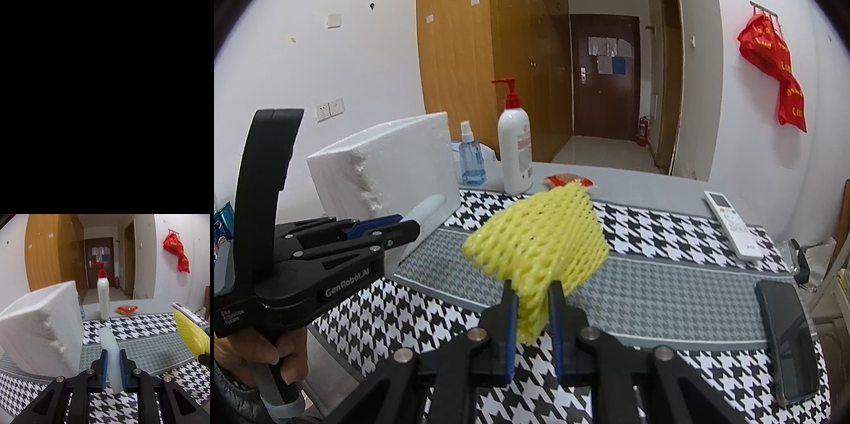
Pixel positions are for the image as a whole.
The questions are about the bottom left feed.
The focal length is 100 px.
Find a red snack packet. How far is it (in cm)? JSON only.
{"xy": [127, 309], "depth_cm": 37.3}
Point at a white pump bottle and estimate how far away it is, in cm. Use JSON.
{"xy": [103, 298], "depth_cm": 30.9}
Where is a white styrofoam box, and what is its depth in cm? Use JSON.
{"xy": [41, 330], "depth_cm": 10.1}
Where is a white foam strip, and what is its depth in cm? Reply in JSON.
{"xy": [108, 341], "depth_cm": 14.5}
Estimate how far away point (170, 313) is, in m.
0.382
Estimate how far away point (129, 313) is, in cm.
36.2
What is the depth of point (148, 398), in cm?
4.9
